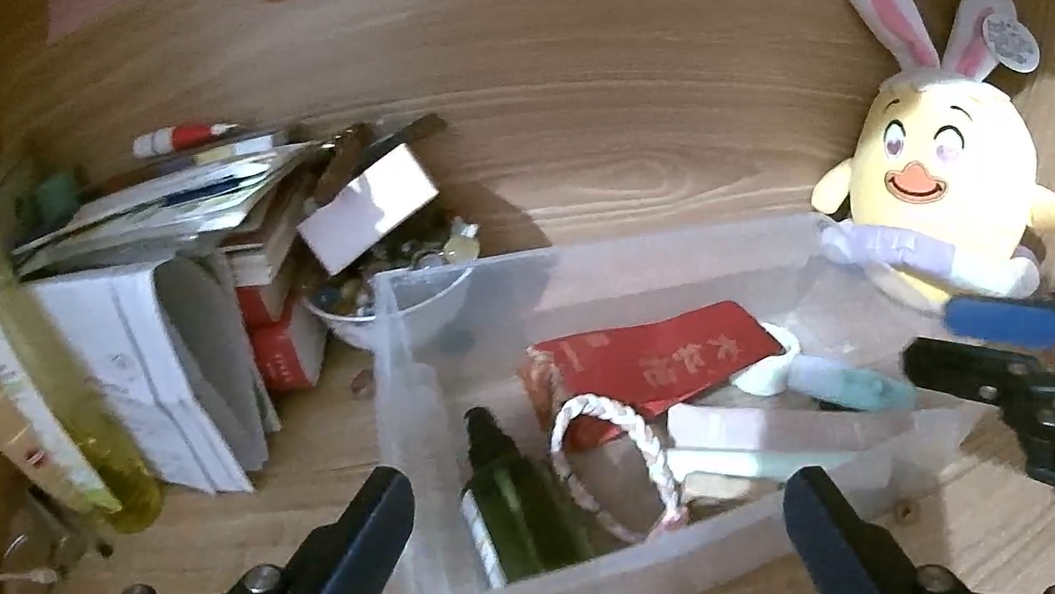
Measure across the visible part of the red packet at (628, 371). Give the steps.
True span ≈ 13.0 cm
Edges: (527, 394), (775, 340)
Apparent span = √((775 - 527)² + (394 - 340)²) = 254 px
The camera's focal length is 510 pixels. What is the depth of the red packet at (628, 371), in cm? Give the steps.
Depth = focal length × true span / apparent span = 510 × 13.0 / 254 = 26.1 cm
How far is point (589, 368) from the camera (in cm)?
24.2
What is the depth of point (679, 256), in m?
0.267
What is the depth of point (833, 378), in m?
0.238
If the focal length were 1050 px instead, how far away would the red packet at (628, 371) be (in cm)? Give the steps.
Depth = focal length × true span / apparent span = 1050 × 13.0 / 254 = 53.7 cm
